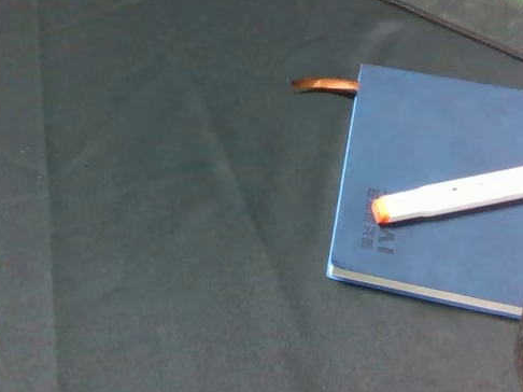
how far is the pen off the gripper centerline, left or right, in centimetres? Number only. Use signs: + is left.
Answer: -14.1
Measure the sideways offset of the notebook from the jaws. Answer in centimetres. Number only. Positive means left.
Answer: -14.2
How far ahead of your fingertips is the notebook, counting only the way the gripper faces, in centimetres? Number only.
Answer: 28.3
